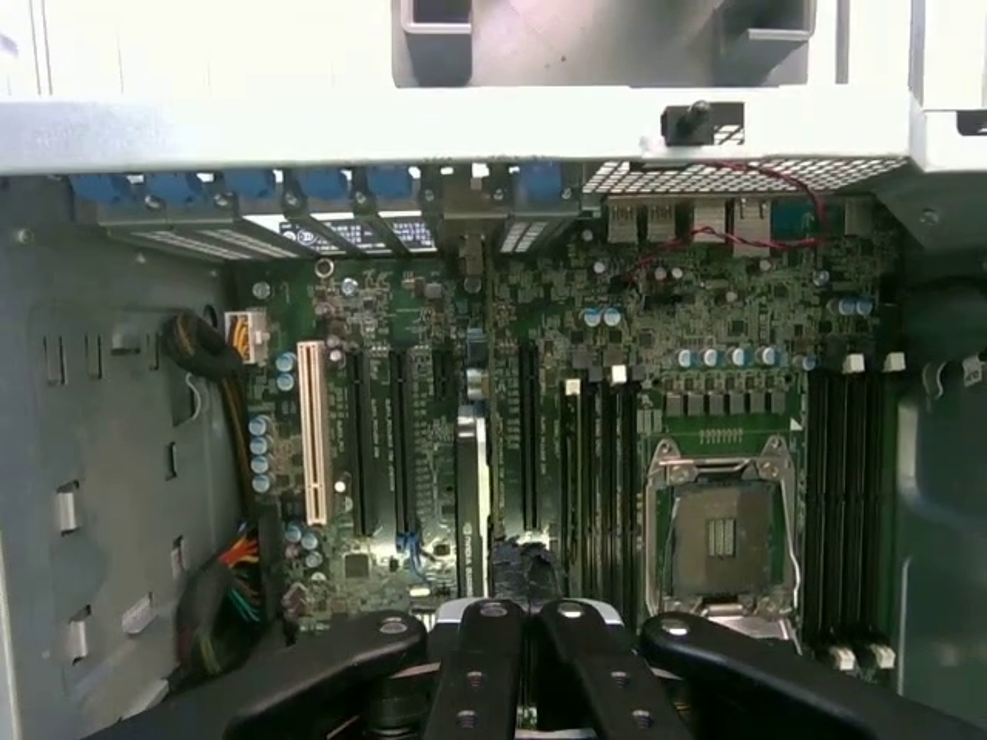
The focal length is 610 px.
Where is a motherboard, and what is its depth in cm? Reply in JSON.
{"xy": [594, 400], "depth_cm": 29.3}
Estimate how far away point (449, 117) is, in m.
0.139
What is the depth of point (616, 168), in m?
0.215
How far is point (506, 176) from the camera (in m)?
0.178
